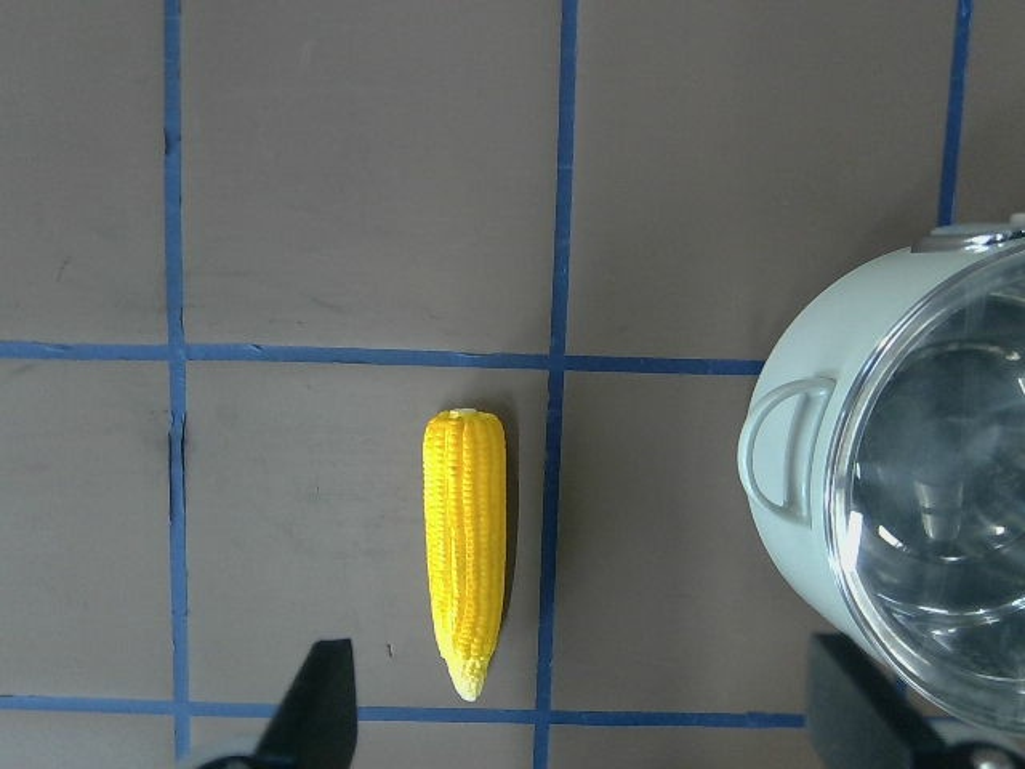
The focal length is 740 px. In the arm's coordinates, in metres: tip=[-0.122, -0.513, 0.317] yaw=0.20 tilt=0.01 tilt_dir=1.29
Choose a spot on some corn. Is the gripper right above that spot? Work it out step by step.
Corn: pixel (465, 439)
Going straight down, the gripper lands at: (533, 430)
Offset right in the picture ≈ -0.041 m
Offset up in the picture ≈ 0.002 m
Picture right, in the arm's axes = (cos(yaw), sin(yaw)) = (cos(0.20), sin(0.20)) = (0.980, 0.199)
Picture up, in the arm's axes = (-sin(yaw), cos(yaw)) = (-0.199, 0.980)
Move = offset right * picture right + offset up * picture up = -0.041 * (0.980, 0.199) + 0.002 * (-0.199, 0.980) = (-0.041, -0.006) m
New position = tip + move = (-0.122, -0.513) + (-0.041, -0.006) = (-0.163, -0.519) m
Length of the move = sqrt((-0.041)^2 + (-0.006)^2) = 0.041 m
Lined up (within 0.02 m)? 0.041 >= 0.02, so no
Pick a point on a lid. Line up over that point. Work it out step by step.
Lid: pixel (926, 452)
Going straight down, the gripper lands at: (533, 430)
Offset right in the picture ≈ 0.230 m
Offset up in the picture ≈ -0.010 m
Picture right, in the arm's axes = (cos(yaw), sin(yaw)) = (cos(0.20), sin(0.20)) = (0.980, 0.199)
Picture up, in the arm's axes = (-sin(yaw), cos(yaw)) = (-0.199, 0.980)
Move = offset right * picture right + offset up * picture up = 0.230 * (0.980, 0.199) + (-0.010) * (-0.199, 0.980) = (0.227, 0.036) m
New position = tip + move = (-0.122, -0.513) + (0.227, 0.036) = (0.105, -0.477) m
Length of the move = sqrt(0.227^2 + 0.036^2) = 0.230 m
Lined up before the move (within 0.02 m)? 0.230 >= 0.02, so no
